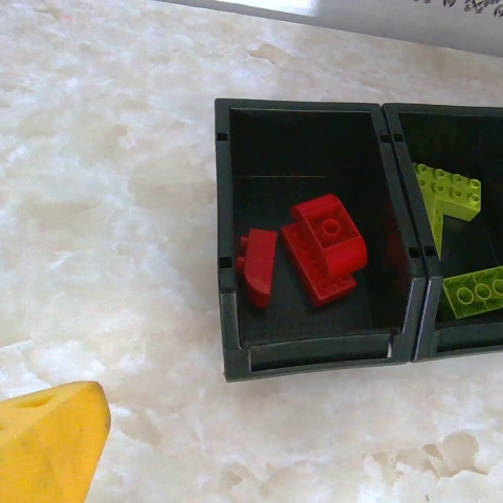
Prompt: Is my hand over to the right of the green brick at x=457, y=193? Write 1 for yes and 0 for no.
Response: 0

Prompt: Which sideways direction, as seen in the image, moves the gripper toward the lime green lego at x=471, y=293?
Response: Right

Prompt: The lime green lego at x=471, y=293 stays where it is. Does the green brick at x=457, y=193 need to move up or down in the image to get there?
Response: Down

